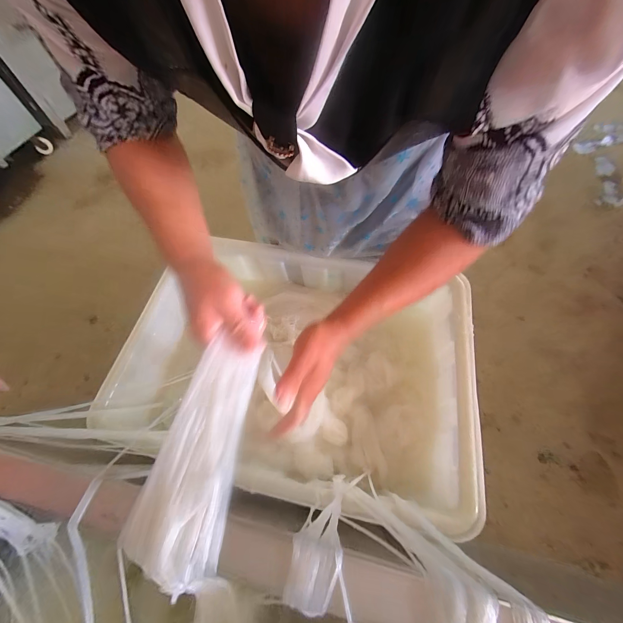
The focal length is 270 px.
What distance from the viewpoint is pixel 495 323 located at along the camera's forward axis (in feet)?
4.017

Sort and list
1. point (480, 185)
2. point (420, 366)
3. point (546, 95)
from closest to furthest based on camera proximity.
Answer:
point (546, 95)
point (480, 185)
point (420, 366)

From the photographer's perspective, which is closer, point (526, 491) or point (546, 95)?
point (546, 95)

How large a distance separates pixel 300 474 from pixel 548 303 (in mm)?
1296

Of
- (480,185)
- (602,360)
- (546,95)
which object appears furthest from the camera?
(602,360)

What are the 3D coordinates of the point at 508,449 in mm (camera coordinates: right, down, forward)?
(681, 478, 944)

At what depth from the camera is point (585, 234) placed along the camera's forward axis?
1.386 meters

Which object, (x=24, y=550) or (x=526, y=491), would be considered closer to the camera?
(x=24, y=550)

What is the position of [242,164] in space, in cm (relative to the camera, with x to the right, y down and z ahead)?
(-13.9, -29.6, 55.0)

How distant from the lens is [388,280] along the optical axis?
295 mm

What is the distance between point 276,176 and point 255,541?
0.475m

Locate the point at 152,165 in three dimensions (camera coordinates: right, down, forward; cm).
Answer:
(-17.2, -15.8, 29.5)

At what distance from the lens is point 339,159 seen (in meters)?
0.219

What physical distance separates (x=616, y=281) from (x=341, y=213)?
1.425 metres

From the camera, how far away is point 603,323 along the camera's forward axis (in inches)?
42.67

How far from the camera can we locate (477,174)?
0.233m

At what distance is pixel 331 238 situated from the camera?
0.531 m

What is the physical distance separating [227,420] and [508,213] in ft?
1.049

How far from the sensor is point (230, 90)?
181 mm

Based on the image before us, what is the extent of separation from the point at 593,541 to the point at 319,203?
107.0 cm

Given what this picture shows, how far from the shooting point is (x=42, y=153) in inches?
77.24

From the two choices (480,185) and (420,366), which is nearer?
(480,185)

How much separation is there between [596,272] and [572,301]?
0.193m
